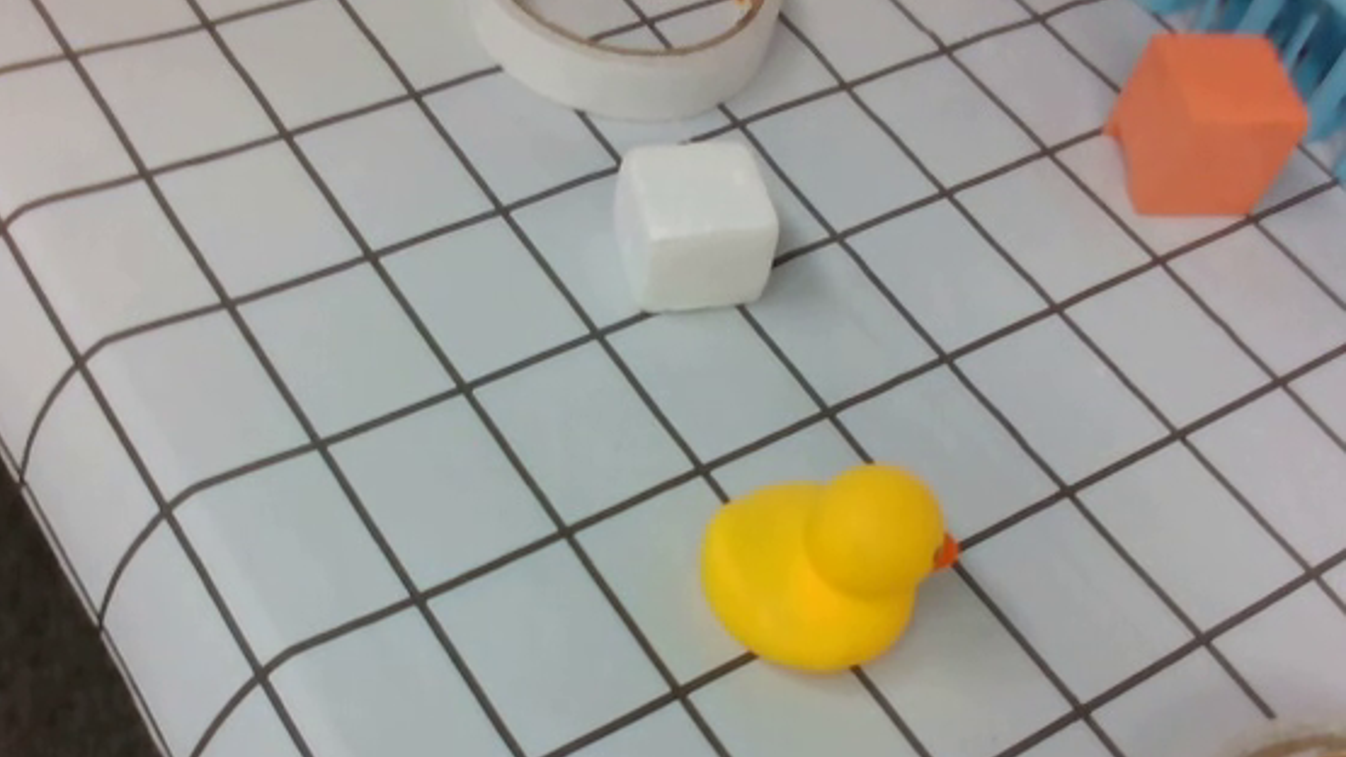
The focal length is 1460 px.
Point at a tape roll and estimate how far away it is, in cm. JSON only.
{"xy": [605, 78], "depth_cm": 42.4}
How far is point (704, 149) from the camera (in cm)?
39.0
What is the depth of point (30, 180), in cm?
39.1
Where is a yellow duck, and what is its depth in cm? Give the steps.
Position in the image: (816, 568)
Opposite edges: (708, 599), (957, 544)
Size in the image = sqrt((957 - 708)**2 + (599 - 544)**2) = 255 px
Real size ~ 6.1 cm
Distance = focal length * real size / size in the image = 1460 * 6.1 / 255 = 34.9 cm
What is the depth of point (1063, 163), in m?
0.452
